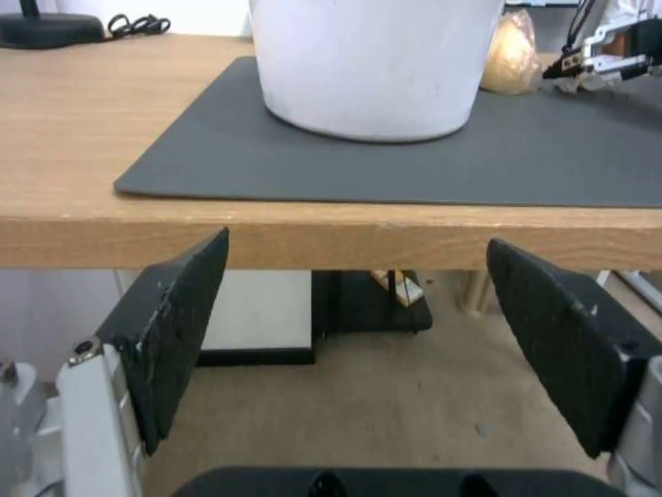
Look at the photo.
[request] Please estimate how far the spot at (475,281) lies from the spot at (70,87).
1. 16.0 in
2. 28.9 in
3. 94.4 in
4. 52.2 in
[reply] 4.
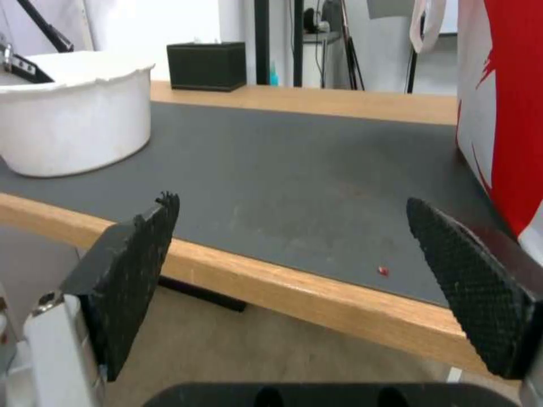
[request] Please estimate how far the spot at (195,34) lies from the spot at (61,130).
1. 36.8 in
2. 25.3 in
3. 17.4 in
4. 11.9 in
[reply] 2.
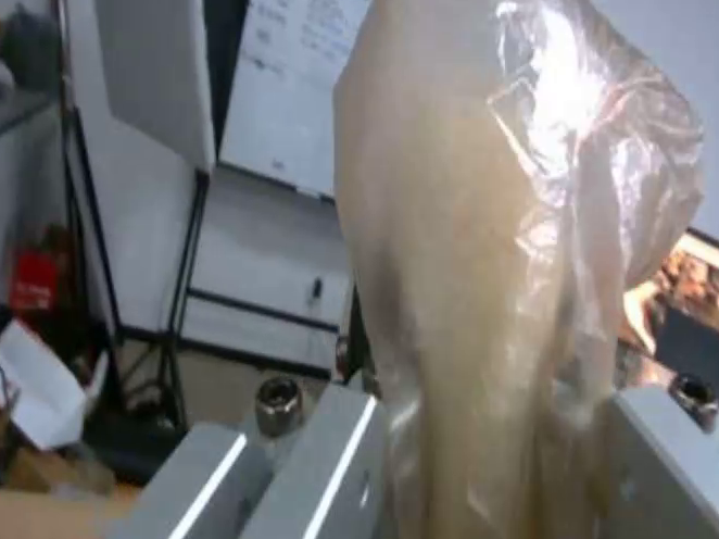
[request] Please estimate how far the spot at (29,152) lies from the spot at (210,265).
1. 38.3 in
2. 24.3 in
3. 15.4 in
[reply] 1.
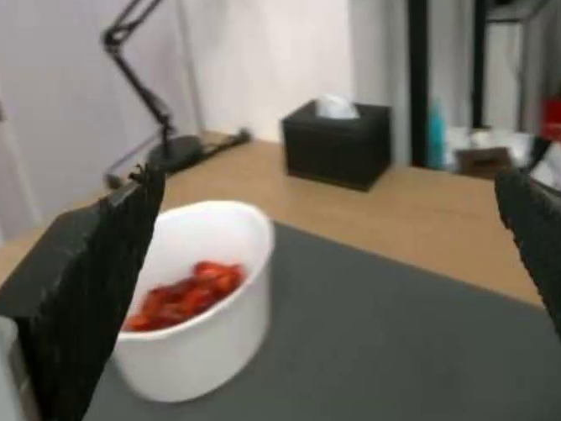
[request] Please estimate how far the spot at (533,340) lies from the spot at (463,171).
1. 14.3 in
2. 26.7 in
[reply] 2.
